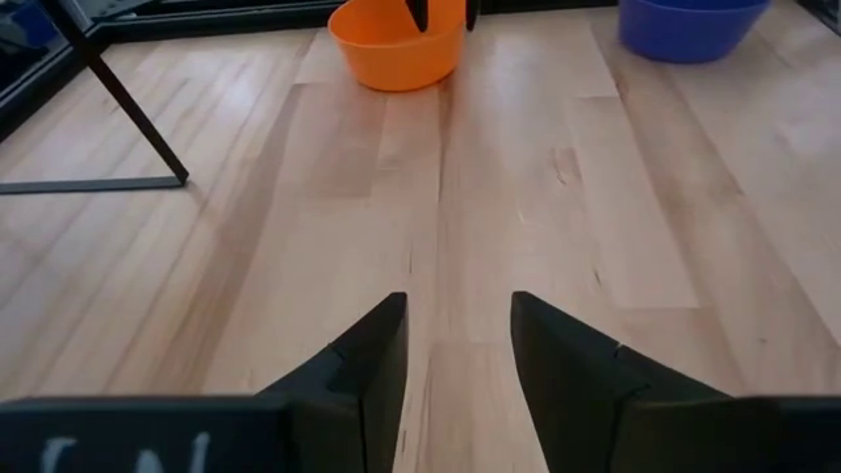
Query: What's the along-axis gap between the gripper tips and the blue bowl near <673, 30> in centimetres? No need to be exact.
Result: 27
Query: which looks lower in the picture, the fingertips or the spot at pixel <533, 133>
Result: the fingertips
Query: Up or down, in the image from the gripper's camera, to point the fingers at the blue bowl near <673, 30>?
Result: up
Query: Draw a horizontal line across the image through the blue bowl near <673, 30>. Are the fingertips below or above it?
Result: below
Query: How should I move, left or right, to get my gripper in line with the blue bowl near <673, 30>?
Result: right
